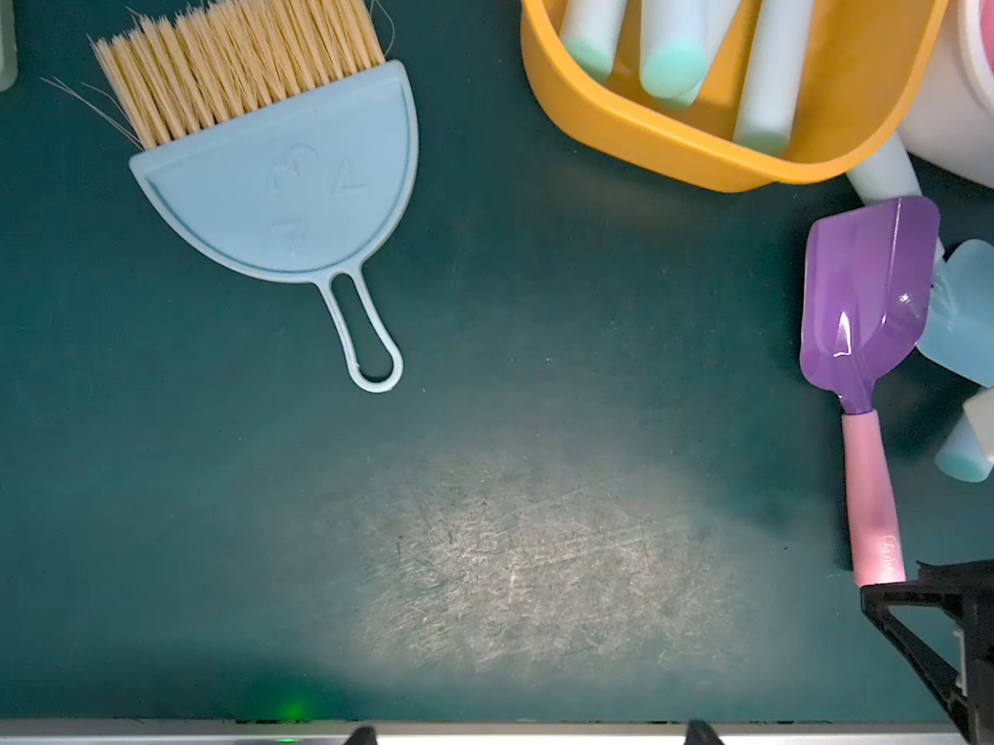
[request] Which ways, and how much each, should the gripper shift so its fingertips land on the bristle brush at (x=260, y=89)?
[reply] left 0.116 m, up 0.116 m, forward 0.189 m
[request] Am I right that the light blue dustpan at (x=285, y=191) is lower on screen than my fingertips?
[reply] no
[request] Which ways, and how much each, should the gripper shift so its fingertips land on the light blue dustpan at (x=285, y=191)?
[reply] left 0.110 m, up 0.079 m, forward 0.182 m
